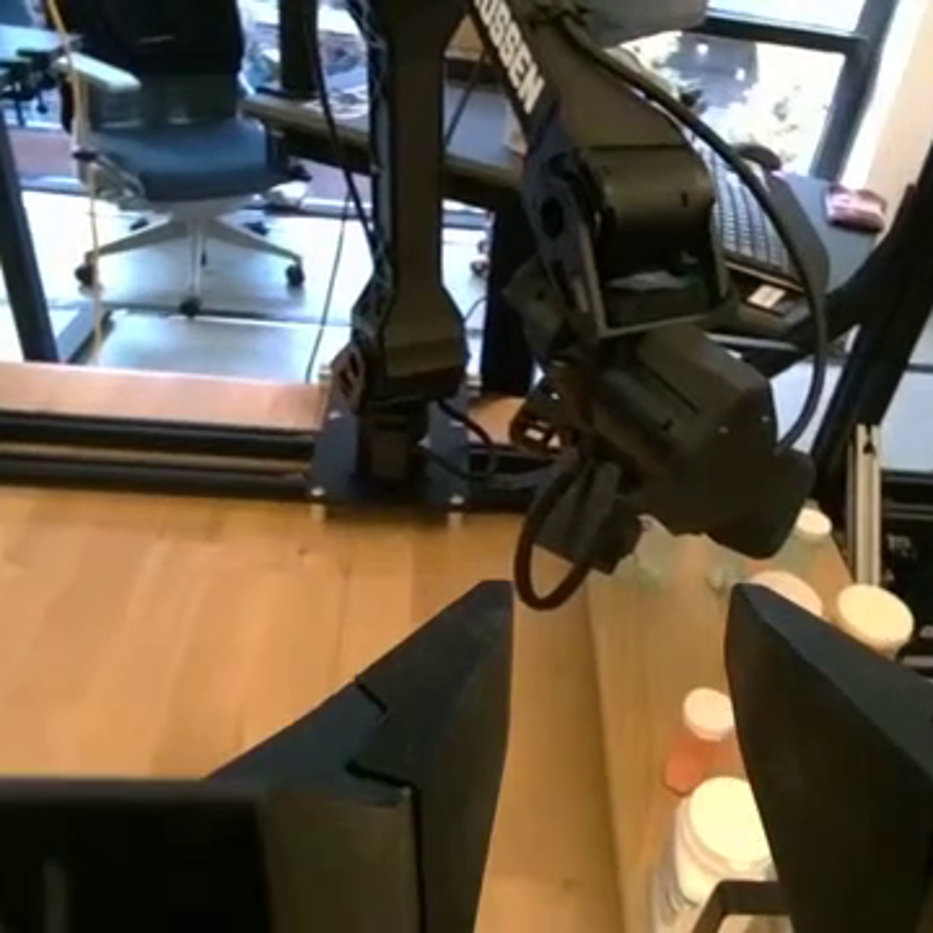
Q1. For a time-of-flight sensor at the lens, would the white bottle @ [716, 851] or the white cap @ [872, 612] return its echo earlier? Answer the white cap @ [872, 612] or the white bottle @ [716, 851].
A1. The white bottle

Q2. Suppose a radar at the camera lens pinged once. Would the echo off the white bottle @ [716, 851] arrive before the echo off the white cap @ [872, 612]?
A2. Yes

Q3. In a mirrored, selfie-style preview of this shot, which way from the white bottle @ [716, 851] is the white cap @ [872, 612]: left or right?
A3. Left

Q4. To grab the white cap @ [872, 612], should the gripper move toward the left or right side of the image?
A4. Right

